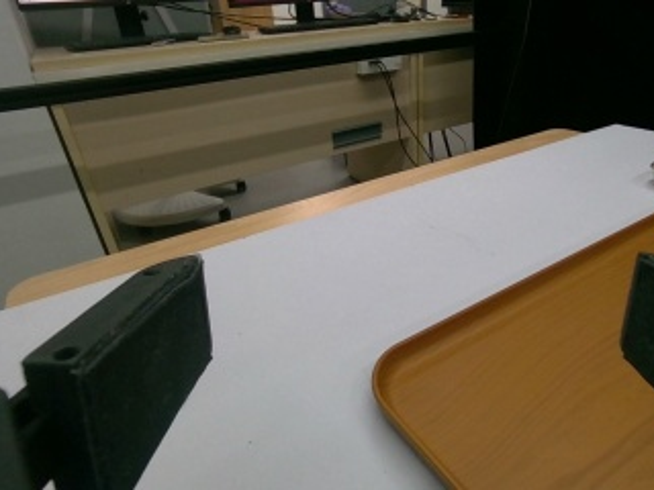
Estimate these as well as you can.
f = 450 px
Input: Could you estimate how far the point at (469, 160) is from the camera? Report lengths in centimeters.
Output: 62.3 centimeters
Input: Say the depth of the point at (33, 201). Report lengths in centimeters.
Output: 120.4 centimeters
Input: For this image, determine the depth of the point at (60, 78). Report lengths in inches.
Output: 44.2 inches
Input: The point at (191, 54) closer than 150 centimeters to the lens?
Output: Yes
